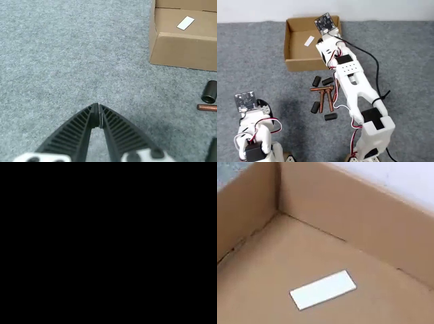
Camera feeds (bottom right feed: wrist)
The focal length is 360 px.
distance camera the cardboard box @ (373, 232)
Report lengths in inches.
11.3 in
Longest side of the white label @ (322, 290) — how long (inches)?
2.0 in
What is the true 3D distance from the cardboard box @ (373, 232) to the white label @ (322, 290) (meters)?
0.061 m
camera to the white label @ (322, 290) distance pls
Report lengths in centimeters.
27.6 cm
